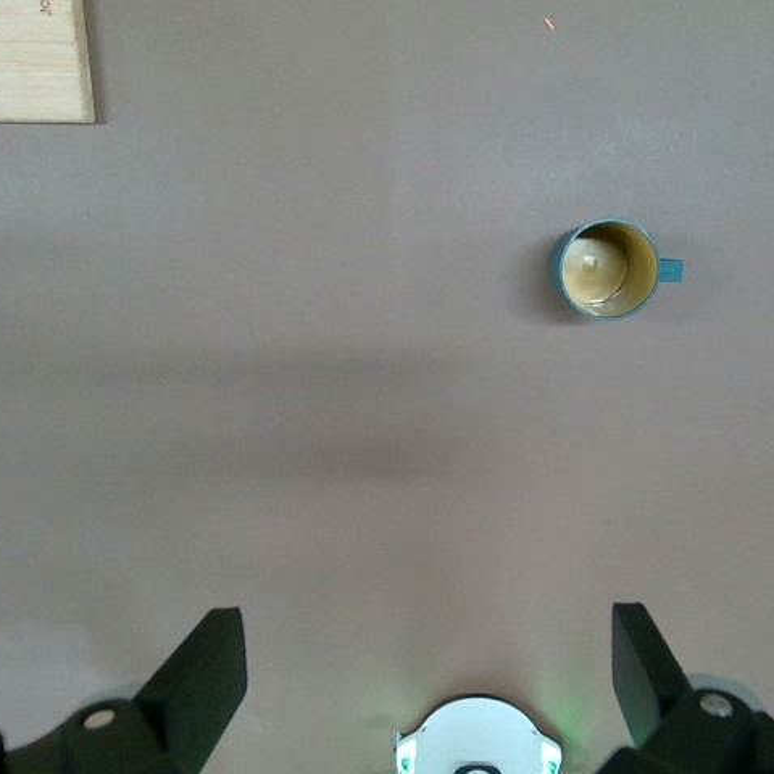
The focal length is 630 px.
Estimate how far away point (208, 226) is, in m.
0.595
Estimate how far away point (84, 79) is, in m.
0.553
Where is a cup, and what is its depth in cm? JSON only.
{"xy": [607, 265], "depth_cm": 59.6}
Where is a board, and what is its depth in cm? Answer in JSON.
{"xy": [20, 57], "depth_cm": 54.5}
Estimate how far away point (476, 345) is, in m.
0.617
